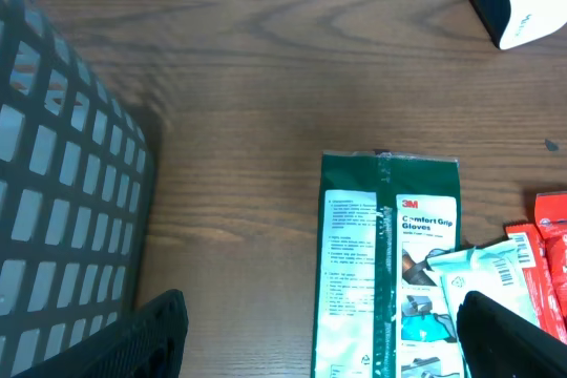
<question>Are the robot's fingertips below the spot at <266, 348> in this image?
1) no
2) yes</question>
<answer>1</answer>
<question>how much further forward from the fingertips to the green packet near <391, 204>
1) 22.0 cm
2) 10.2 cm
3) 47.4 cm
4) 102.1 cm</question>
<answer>1</answer>
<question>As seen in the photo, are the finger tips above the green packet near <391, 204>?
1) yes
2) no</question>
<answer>2</answer>
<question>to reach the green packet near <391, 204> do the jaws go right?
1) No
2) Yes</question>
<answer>2</answer>
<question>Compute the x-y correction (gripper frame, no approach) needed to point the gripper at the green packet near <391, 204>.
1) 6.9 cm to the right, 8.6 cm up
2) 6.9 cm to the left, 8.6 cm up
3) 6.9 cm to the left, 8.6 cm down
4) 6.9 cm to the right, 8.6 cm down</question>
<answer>4</answer>
